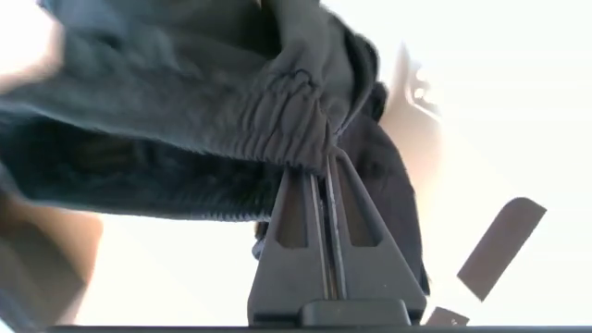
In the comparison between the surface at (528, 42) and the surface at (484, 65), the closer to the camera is the surface at (528, 42).
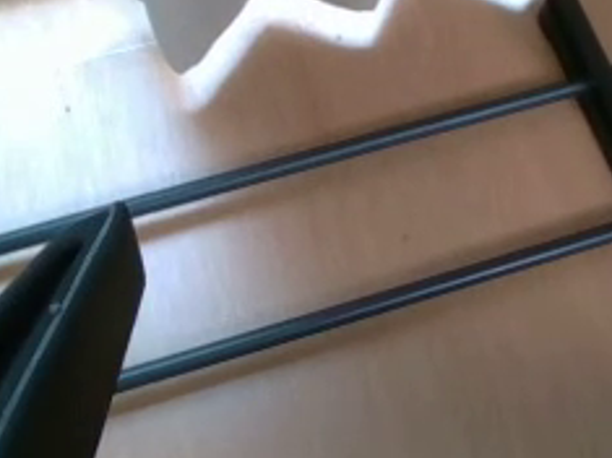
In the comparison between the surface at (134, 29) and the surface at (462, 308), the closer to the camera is the surface at (462, 308).
